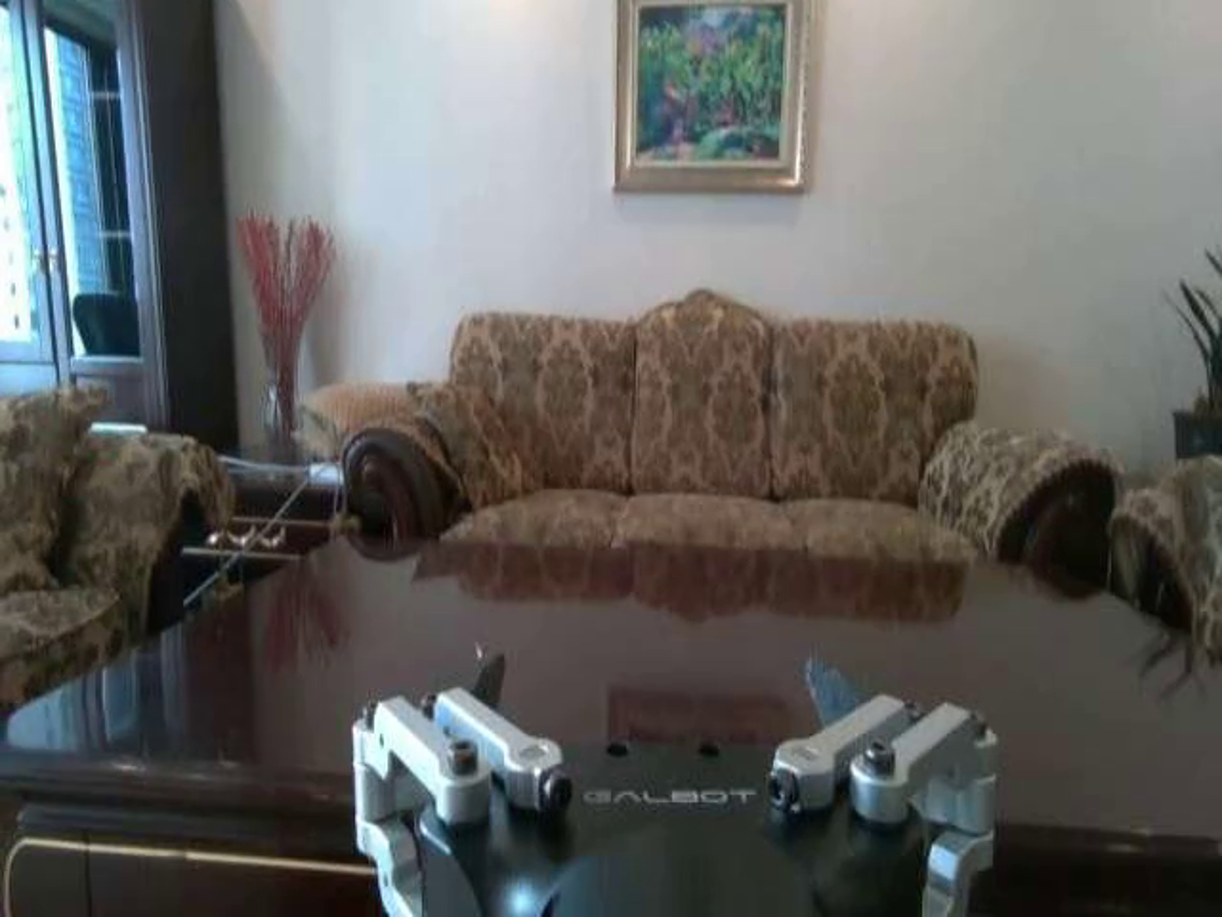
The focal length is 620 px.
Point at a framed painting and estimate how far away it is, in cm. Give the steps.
Location: (711, 92)
Opposite edges: (617, 96), (806, 96)
Size in the image = 806 - 617 = 189 px
True size ≈ 79.4 cm
Depth = focal length × true size / size in the image = 620 × 79.4 / 189 = 260.5 cm
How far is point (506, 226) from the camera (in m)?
2.78
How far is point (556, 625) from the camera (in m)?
1.06
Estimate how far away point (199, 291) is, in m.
2.75
